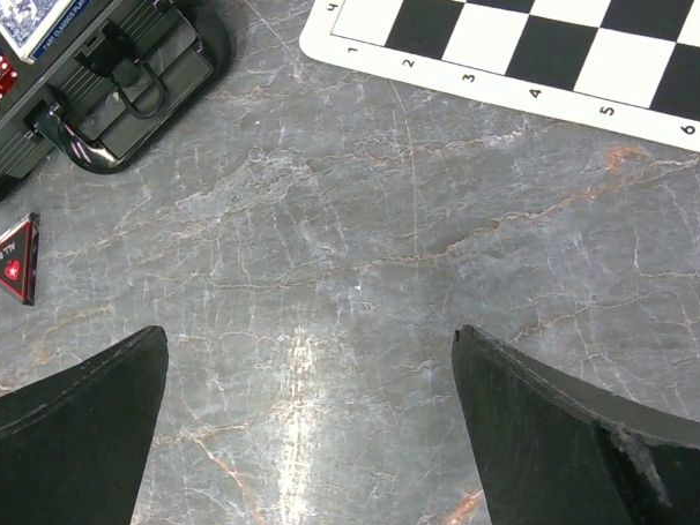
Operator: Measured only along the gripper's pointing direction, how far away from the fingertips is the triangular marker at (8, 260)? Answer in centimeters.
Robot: It's 16.2 cm.
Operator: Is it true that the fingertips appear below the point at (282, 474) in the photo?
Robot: No.
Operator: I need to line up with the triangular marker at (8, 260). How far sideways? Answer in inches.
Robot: Roughly 8.9 in to the left for the triangular marker at (8, 260).
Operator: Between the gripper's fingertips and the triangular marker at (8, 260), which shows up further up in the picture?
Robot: The triangular marker at (8, 260) is further up in the picture.
